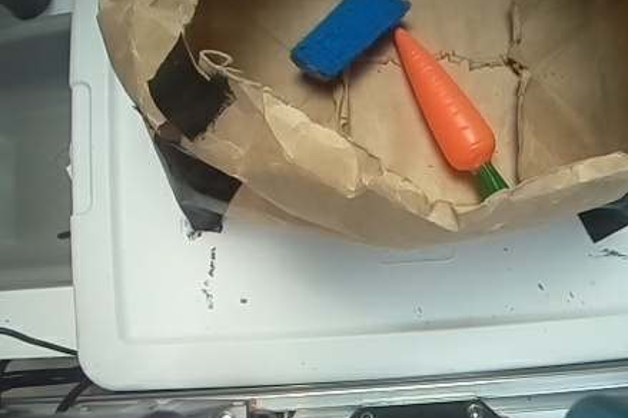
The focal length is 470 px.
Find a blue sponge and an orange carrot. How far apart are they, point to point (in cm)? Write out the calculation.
Blue sponge: pixel (371, 9), depth ≈ 25.9 cm
Orange carrot: pixel (461, 130), depth ≈ 25.7 cm
Gap in the image plane ≈ 8.5 cm
Depth gap = 25.9 − 25.7 = 0.2 cm
Total distance = √(gap in the image plane² + depth gap²) = √(8.5² + 0.2²) = 8.5 cm
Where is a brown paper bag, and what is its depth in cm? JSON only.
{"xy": [581, 52], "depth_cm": 27.5}
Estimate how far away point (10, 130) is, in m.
0.294
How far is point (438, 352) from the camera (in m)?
0.277
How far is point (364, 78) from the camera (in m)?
0.277
